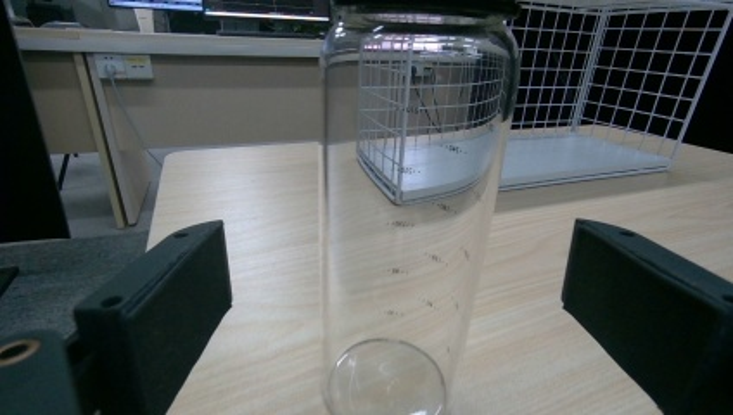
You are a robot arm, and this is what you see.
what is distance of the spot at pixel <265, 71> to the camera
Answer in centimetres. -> 150.1 centimetres or so.
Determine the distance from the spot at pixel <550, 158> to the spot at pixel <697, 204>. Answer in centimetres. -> My estimate is 15.5 centimetres.
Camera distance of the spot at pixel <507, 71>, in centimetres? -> Depth: 10.3 centimetres.
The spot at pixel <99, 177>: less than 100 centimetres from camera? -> No.
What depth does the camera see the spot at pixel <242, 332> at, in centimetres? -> The spot at pixel <242, 332> sits about 19.5 centimetres away.
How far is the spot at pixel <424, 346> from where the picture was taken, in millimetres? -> Around 127 millimetres.
